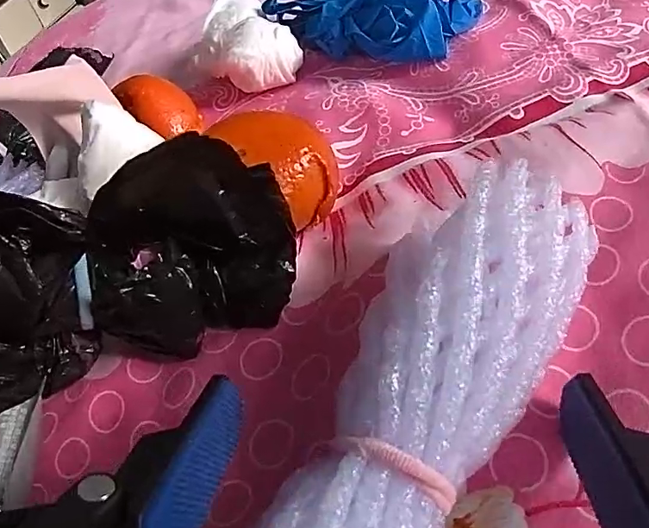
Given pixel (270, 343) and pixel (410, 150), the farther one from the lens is pixel (410, 150).
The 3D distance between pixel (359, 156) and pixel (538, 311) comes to 125 millimetres.
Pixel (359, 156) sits 211 millimetres from the camera.
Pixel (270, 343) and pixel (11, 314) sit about 81 millimetres from each other.
